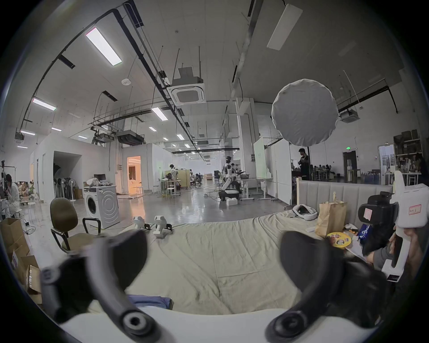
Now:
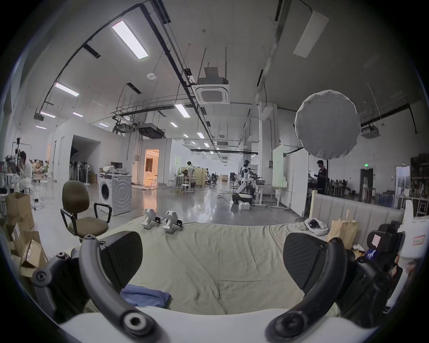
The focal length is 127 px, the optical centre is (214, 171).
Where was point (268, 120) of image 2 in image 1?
[246, 115]
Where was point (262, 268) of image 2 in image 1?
[257, 259]
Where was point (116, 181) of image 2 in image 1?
[101, 193]
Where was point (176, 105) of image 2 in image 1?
[153, 109]
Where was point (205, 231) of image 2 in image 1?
[196, 231]
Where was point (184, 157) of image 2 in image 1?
[166, 161]
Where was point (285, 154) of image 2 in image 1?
[266, 146]
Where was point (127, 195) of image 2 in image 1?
[114, 206]
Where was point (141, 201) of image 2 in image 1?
[129, 210]
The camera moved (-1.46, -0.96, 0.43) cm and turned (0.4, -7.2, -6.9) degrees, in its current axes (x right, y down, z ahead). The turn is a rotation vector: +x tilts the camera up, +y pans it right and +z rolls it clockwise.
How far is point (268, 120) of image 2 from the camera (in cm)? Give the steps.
Same point in image 1: (246, 115)
Lens distortion: too large to triangulate
Depth by eye ≈ 613.4 cm
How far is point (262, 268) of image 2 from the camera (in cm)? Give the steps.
Same point in image 1: (257, 259)
Lens distortion: too large to triangulate
Depth by eye ≈ 54.7 cm
